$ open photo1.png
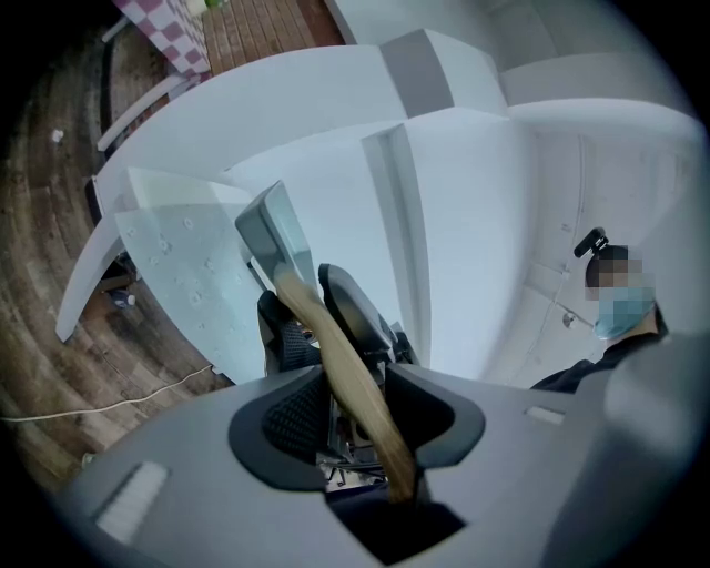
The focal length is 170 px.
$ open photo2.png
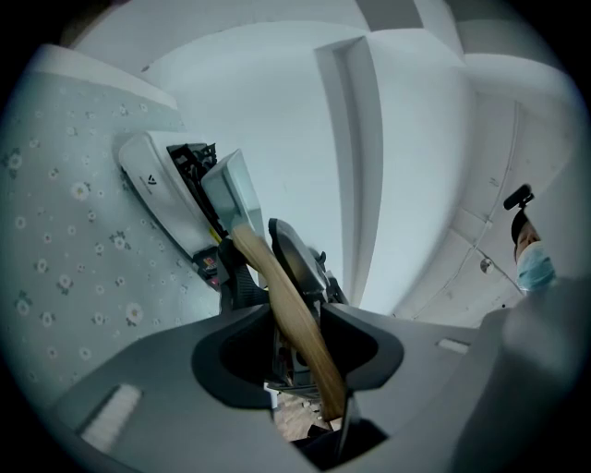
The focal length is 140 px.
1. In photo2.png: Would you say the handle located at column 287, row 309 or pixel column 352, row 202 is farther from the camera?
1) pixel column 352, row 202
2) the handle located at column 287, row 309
1
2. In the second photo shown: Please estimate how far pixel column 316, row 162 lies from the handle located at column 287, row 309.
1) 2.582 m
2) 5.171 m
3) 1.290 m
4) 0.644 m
4
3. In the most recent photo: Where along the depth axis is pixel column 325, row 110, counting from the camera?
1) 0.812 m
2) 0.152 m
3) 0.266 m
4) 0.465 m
4
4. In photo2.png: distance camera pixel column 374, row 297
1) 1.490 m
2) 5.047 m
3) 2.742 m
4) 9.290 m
1
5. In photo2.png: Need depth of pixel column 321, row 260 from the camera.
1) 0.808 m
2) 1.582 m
1
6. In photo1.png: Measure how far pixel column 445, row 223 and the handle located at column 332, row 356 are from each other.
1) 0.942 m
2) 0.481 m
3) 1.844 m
1
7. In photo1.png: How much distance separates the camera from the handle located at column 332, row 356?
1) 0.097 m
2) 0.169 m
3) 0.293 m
1
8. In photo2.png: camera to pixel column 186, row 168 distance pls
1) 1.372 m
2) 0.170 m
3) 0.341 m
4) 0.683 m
2
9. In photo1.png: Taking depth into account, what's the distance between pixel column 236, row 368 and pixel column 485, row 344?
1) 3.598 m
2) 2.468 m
2
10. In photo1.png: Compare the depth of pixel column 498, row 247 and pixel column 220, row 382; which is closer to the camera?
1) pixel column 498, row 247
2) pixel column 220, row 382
2
